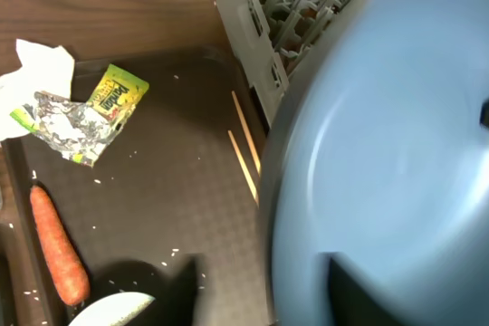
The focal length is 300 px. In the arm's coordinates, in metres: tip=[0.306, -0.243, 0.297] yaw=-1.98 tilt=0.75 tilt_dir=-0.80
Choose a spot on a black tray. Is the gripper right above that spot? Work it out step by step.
Black tray: at (174, 203)
Spot straight below the gripper: (180, 240)
Error right in the image ≈ -0.011 m
Error up in the image ≈ 0.045 m
Image right, in the arm's axes = (cos(yaw), sin(yaw)) = (cos(-1.98), sin(-1.98)) = (-0.398, -0.917)
Image up, in the arm's axes = (-sin(yaw), cos(yaw)) = (0.917, -0.398)
Move = error right × image right + error up × image up = -0.011 × (-0.398, -0.917) + 0.045 × (0.917, -0.398) = (0.046, -0.008) m
New position = tip + move = (0.306, -0.243) + (0.046, -0.008) = (0.352, -0.251) m
Distance to move = √(0.046² + (-0.008)²) = 0.047 m
Lined up (within 0.02 m)? 0.047 ≥ 0.02, so no
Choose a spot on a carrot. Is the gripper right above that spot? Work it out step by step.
Carrot: at (70, 276)
Spot straight below the gripper: (180, 240)
Error right in the image ≈ -0.112 m
Error up in the image ≈ -0.038 m
Image right, in the arm's axes = (cos(yaw), sin(yaw)) = (cos(-1.98), sin(-1.98)) = (-0.398, -0.917)
Image up, in the arm's axes = (-sin(yaw), cos(yaw)) = (0.917, -0.398)
Move = error right × image right + error up × image up = -0.112 × (-0.398, -0.917) + (-0.038) × (0.917, -0.398) = (0.010, 0.118) m
New position = tip + move = (0.306, -0.243) + (0.010, 0.118) = (0.316, -0.125) m
Distance to move = √(0.010² + 0.118²) = 0.118 m
Lined up (within 0.02 m)? 0.118 ≥ 0.02, so no
